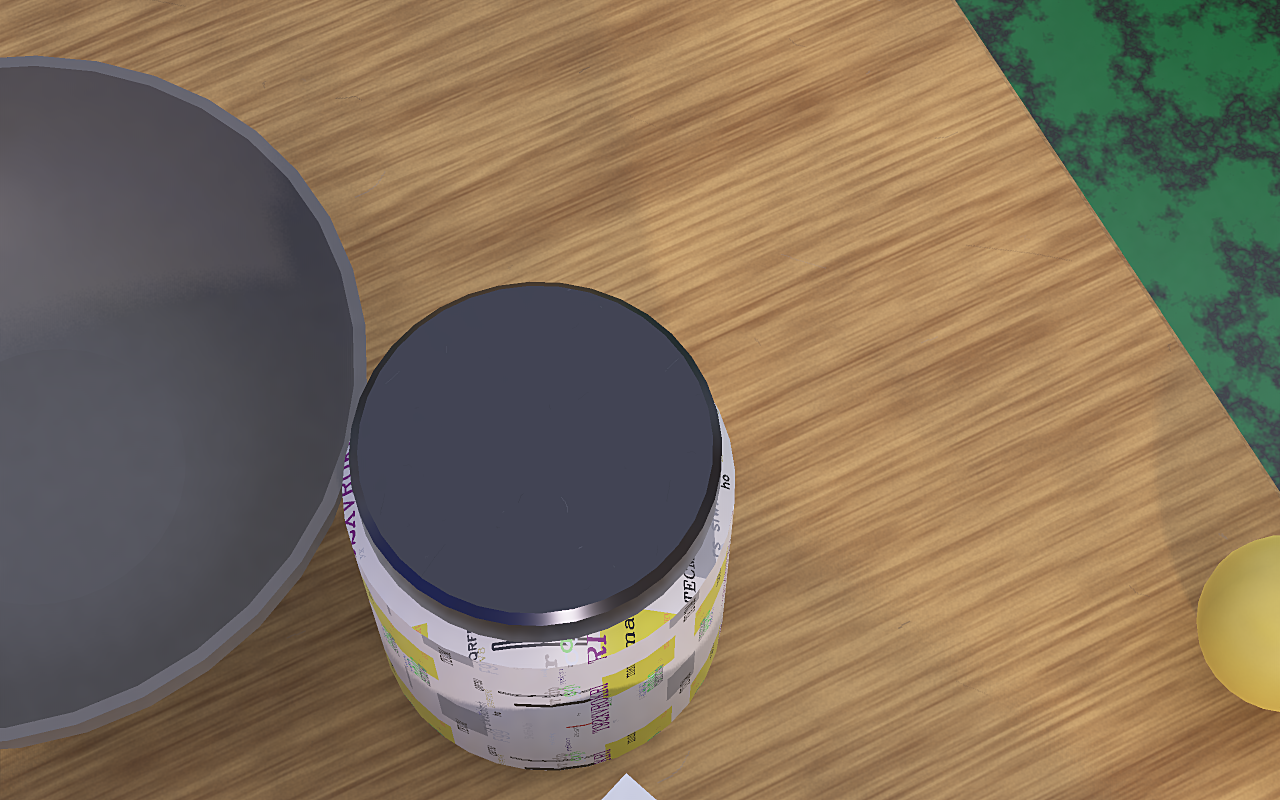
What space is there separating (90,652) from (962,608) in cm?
21.8

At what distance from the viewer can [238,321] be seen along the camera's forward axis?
2.002ft

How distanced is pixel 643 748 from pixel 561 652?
0.301ft

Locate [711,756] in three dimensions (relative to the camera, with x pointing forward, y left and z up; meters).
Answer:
(0.579, -0.018, -0.088)

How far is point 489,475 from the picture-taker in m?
0.494

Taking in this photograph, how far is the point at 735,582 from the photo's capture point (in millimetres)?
598

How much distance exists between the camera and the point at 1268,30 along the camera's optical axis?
1.419 meters

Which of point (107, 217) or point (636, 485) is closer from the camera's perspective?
point (636, 485)

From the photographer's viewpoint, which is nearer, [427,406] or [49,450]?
[427,406]

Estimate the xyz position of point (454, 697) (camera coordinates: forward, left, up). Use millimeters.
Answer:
(533, 42, -67)

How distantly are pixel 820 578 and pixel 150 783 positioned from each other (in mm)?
174

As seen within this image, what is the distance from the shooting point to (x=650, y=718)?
0.559 meters

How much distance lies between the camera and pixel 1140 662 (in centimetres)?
58.9

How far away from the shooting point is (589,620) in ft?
1.591

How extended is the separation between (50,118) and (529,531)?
19.7cm

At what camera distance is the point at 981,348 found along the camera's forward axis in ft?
2.051

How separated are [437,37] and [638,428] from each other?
207 mm

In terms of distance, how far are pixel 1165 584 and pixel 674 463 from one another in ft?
0.546

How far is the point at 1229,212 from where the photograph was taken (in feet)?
4.489

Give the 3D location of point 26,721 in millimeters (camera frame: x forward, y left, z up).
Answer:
(551, 144, -75)
